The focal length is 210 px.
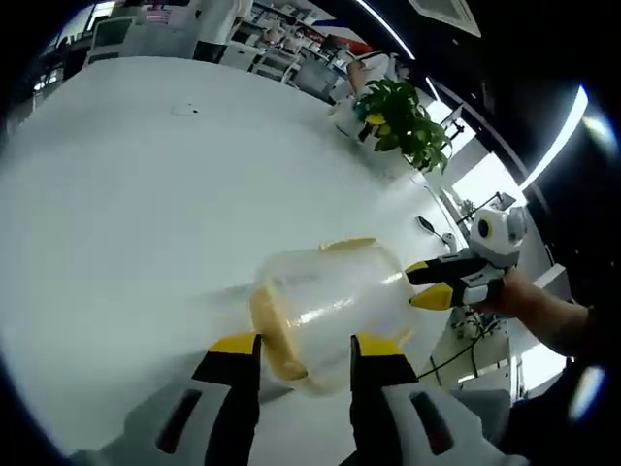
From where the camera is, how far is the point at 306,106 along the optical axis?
0.688 metres

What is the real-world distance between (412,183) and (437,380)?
189.4 cm

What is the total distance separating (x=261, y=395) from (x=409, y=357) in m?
0.238

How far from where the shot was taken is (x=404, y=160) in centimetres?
60.1

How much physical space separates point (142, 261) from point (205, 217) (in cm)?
8.7

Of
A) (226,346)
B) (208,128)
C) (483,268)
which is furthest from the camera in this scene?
(208,128)

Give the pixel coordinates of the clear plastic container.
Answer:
[325,306]

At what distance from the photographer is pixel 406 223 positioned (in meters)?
0.522

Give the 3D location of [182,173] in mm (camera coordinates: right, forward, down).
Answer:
(-161, 218, -85)

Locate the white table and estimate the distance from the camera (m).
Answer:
(137, 204), 0.162 m

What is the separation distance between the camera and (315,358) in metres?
0.117

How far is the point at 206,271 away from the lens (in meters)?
0.177

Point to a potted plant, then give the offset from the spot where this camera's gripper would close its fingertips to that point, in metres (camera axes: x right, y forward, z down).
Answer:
(403, 121), offset (0.295, 0.385, -0.413)

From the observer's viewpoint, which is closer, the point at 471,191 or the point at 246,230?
the point at 246,230

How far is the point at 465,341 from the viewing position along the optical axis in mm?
2078

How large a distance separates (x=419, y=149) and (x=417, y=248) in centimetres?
30.6

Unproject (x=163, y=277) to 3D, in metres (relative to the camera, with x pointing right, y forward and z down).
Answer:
(-0.129, 0.148, 0.034)

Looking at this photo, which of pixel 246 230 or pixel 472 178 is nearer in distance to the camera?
pixel 246 230

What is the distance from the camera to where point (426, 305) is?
18.7cm

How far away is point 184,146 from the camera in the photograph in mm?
242
